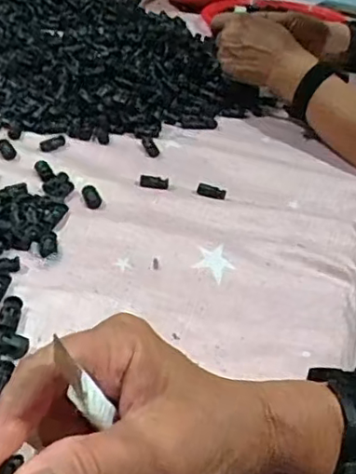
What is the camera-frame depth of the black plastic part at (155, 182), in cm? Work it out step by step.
Edge pixels: (139, 180), (168, 184)
Real span across the view ≈ 2.9 cm
Span in pixels = √((168 - 139)² + (184 - 180)²) = 29 px
Focal length ≈ 590 px
Distance from the camera = focal length · real span / span in pixels = 590 · 2.9 / 29 = 59.0 cm
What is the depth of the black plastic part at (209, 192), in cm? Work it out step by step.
Edge pixels: (197, 188), (225, 196)
Real span across the view ≈ 2.9 cm
Span in pixels = √((225 - 197)² + (196 - 188)²) = 29 px
Distance from the camera = focal length · real span / span in pixels = 590 · 2.9 / 29 = 59.0 cm
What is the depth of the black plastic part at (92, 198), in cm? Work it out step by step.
Edge pixels: (85, 185), (97, 209)
Real span across the view ≈ 2.5 cm
Span in pixels = √((97 - 85)² + (209 - 185)²) = 27 px
Distance from the camera = focal length · real span / span in pixels = 590 · 2.5 / 27 = 54.6 cm
